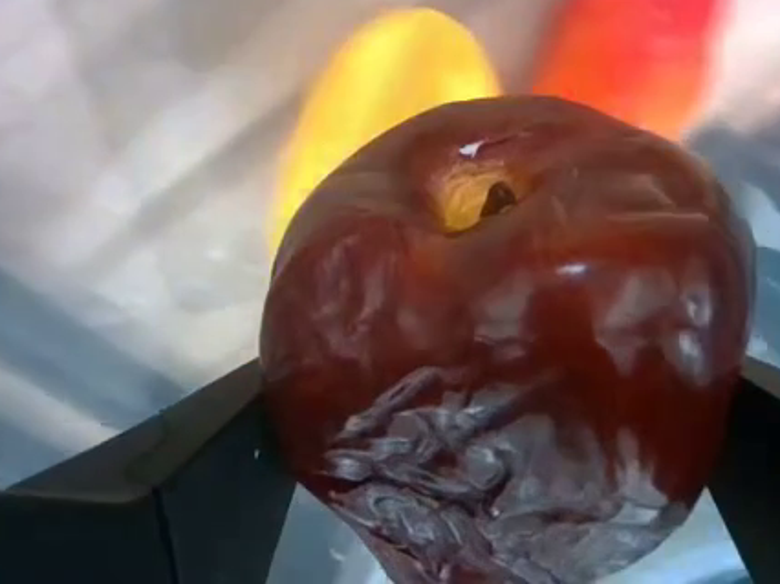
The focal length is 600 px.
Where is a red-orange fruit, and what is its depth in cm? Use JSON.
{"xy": [638, 17], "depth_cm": 18.9}
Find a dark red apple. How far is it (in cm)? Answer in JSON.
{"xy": [498, 328], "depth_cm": 6.8}
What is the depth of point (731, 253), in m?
0.075
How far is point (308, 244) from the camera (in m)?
0.078
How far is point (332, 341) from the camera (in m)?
0.075
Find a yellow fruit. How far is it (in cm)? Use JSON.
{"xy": [381, 90], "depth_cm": 18.6}
